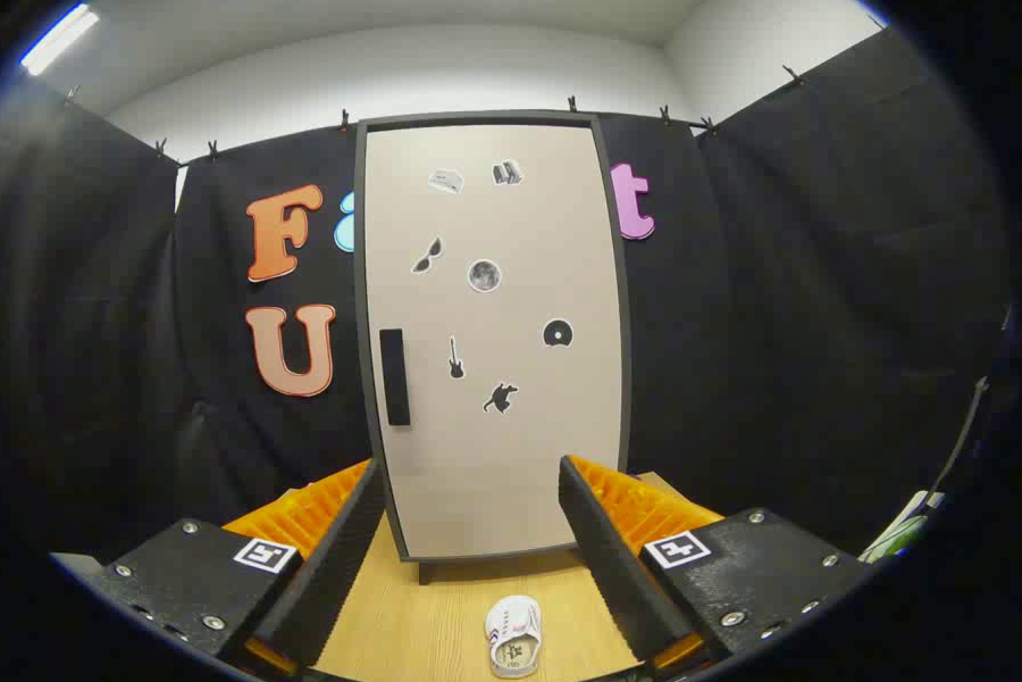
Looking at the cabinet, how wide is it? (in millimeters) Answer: Around 344 millimetres, I'd say.
